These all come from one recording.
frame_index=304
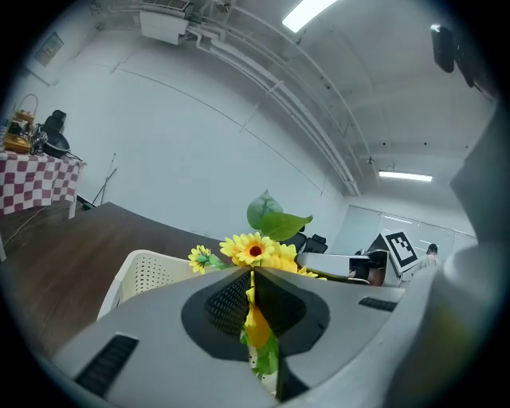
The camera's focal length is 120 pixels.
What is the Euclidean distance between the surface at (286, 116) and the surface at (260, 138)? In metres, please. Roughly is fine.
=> 0.8 m
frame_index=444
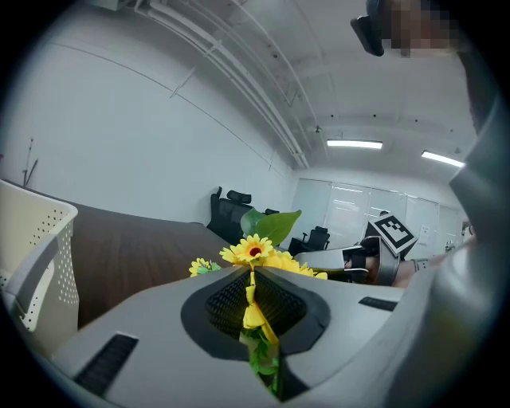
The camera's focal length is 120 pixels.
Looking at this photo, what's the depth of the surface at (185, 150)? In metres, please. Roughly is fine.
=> 1.4 m
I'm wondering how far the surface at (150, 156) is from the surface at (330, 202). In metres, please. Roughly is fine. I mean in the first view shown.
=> 4.0 m
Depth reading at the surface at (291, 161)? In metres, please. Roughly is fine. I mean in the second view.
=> 3.7 m
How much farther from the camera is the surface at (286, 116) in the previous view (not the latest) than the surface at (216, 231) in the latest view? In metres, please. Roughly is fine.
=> 0.5 m
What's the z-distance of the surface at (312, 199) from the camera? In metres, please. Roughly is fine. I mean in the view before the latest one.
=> 2.7 m
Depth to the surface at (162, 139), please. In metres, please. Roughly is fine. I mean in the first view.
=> 1.2 m
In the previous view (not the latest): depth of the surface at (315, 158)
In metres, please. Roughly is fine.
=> 2.6 m
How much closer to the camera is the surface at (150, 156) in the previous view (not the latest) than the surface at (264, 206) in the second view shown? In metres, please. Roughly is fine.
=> 1.7 m
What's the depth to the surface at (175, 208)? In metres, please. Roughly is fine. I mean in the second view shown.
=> 1.5 m
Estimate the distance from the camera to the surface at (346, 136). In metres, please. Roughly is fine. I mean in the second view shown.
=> 2.6 m
